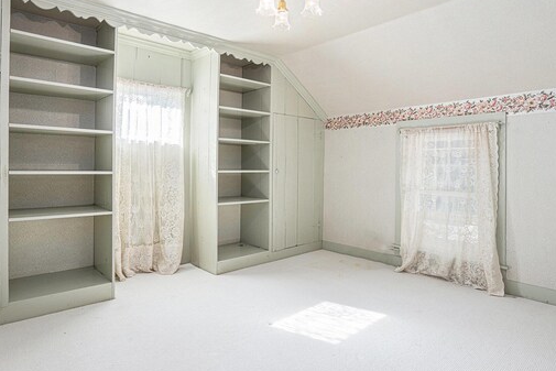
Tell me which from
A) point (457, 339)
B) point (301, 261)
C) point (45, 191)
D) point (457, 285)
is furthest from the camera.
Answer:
point (301, 261)

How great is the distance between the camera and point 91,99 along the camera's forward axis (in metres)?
3.07

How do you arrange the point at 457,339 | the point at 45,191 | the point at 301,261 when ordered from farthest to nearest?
the point at 301,261 > the point at 45,191 > the point at 457,339

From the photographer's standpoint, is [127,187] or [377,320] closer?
[377,320]

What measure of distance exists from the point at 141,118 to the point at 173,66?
2.33 feet

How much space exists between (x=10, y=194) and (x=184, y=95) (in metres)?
1.85

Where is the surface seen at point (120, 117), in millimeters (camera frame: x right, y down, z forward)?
(-1514, -657, 3327)

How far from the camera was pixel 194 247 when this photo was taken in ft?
13.0

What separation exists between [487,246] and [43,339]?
3566mm

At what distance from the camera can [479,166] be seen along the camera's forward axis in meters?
3.39

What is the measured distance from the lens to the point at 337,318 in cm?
269

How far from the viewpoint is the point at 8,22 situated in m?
2.26

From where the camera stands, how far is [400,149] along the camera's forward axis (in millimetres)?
4044

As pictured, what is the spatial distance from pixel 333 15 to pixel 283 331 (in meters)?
2.46

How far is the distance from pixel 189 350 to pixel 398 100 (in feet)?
10.5

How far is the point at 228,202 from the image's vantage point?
148 inches

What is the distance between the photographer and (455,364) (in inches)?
83.6

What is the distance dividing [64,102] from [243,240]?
249 centimetres

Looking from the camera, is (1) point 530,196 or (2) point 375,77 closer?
(1) point 530,196

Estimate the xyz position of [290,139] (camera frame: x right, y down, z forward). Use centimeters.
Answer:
(14, -57, 435)

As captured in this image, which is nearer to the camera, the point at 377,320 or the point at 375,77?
the point at 377,320

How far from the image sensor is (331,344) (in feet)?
7.60

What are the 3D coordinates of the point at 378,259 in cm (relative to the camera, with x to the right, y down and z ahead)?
(117, 86, 429)
